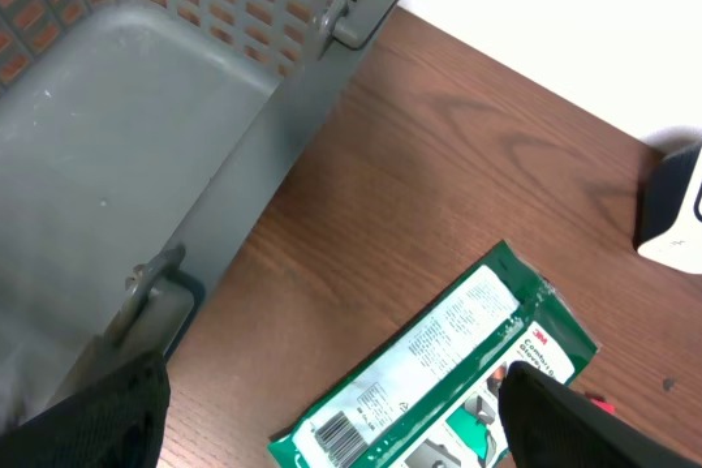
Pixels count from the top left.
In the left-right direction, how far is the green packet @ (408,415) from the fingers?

6.7 cm to the right.

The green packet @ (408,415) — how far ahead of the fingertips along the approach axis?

Roughly 18.1 cm.

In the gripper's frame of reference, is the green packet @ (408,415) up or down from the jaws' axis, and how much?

22.2 cm down.

